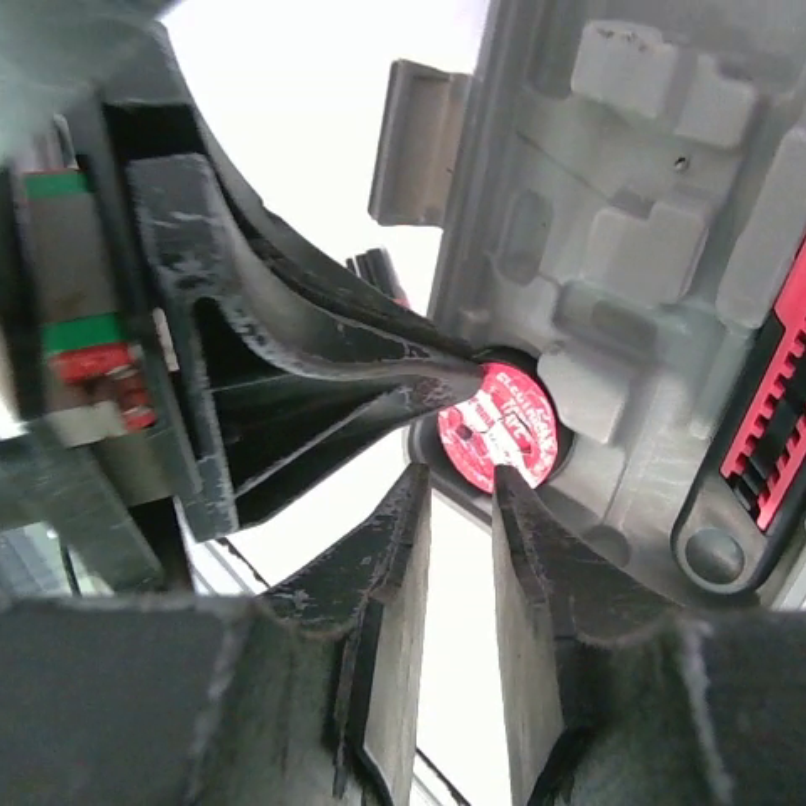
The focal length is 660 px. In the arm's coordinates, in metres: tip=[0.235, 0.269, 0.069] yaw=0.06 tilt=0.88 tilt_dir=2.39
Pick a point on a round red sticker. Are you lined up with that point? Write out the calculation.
Round red sticker: at (506, 427)
Spot straight below the gripper: (554, 431)
Gap right in the image ≈ -0.015 m
Gap up in the image ≈ -0.002 m
Image right, in the arm's axes = (cos(yaw), sin(yaw)) = (cos(0.06), sin(0.06)) = (0.998, 0.060)
Image up, in the arm's axes = (-sin(yaw), cos(yaw)) = (-0.060, 0.998)
Move = gap right * image right + gap up * image up = -0.015 * (0.998, 0.060) + (-0.002) * (-0.060, 0.998) = (-0.015, -0.003) m
New position = tip + move = (0.235, 0.269) + (-0.015, -0.003) = (0.220, 0.266) m
Length of the move = sqrt((-0.015)^2 + (-0.003)^2) = 0.015 m
Lined up (within 0.02 m)? 0.015 < 0.02, so yes
